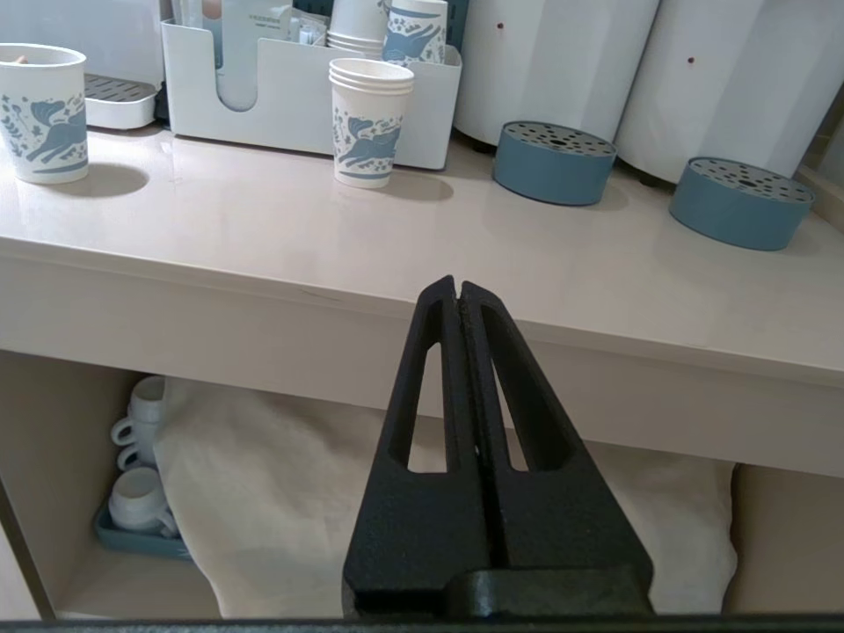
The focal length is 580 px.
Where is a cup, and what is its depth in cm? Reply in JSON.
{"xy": [34, 84], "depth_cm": 39.8}
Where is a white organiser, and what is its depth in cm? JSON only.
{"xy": [285, 124], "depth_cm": 56.5}
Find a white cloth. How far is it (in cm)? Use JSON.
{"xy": [265, 454], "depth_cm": 67.8}
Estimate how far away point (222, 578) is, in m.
0.66
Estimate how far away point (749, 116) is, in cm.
58.3
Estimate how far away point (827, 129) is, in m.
0.75
